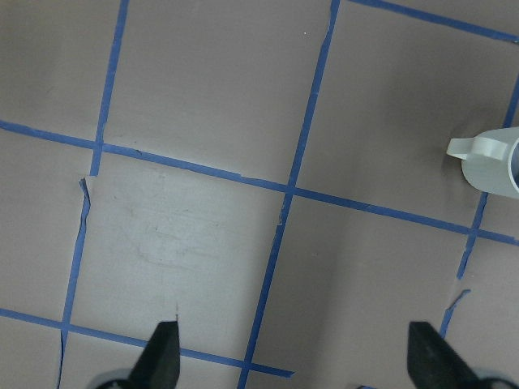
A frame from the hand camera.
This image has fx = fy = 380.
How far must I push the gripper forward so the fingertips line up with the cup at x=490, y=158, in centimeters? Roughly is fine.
24 centimeters
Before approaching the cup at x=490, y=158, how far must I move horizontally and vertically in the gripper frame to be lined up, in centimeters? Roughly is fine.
right 23 centimeters, up 7 centimeters
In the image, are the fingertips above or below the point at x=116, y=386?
above
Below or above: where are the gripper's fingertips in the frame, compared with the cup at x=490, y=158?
below
